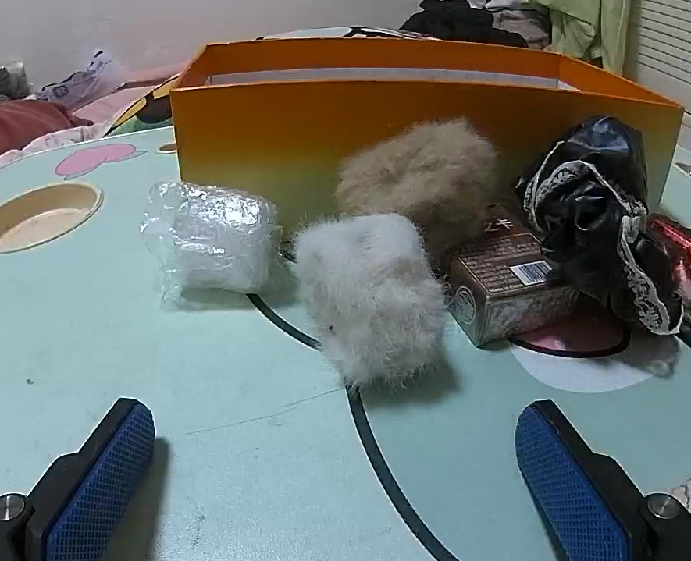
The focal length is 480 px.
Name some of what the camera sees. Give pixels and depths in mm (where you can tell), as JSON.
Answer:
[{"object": "brown carton", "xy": [507, 283], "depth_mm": 143}, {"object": "tan fluffy ball", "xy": [418, 178], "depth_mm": 146}, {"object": "bubble-wrap packet", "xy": [211, 248], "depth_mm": 157}, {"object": "mint table", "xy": [23, 377], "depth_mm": 128}, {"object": "white fluffy ball", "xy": [371, 295], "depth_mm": 122}, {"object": "black lace cloth", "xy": [593, 213]}]

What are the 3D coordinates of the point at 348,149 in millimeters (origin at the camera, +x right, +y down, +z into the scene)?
(1, -48, 172)

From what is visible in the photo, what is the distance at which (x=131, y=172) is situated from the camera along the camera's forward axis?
26.1 centimetres

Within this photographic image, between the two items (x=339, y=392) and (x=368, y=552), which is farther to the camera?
(x=339, y=392)

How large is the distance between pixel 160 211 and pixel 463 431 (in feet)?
0.404

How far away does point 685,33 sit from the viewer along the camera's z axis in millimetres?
808

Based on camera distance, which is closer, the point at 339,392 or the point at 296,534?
the point at 296,534

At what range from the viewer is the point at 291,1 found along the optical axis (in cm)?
125.4

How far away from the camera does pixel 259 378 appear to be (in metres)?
0.136

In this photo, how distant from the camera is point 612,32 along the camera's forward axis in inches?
36.40

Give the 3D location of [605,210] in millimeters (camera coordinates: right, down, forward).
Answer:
(80, -21, 132)

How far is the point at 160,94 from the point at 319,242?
0.977 feet

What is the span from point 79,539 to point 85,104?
1396 mm

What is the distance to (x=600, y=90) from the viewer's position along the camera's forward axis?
24.9 cm

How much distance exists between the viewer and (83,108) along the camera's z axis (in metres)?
1.103

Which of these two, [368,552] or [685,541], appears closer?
[685,541]

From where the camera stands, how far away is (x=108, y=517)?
8.1 cm

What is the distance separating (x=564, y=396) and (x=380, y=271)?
6.9 cm
